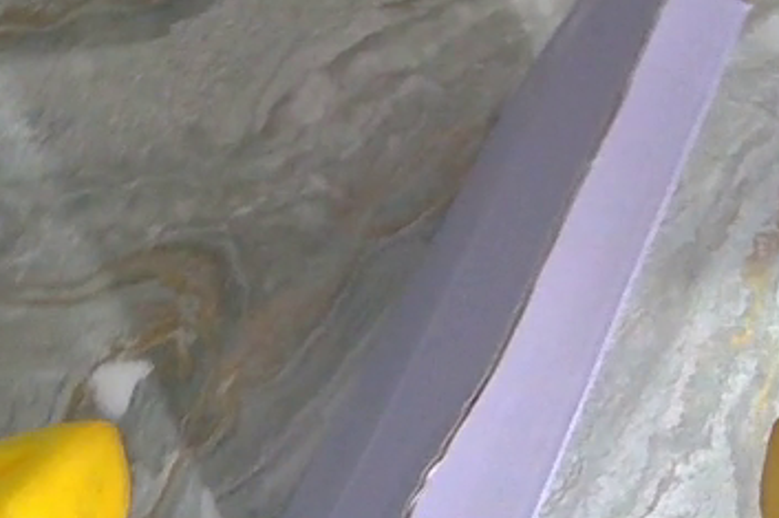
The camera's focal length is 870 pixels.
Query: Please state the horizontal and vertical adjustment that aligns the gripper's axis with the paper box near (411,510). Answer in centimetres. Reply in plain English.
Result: The alignment correction needed for the paper box near (411,510) in gripper coordinates is 0.5 cm to the left and 4.8 cm down.
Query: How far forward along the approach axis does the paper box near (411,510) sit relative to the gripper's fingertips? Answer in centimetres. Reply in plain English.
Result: Along the gripper's pointing direction, the paper box near (411,510) lies ahead of the fingertips by 3.8 cm.
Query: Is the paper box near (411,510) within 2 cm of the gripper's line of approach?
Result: No
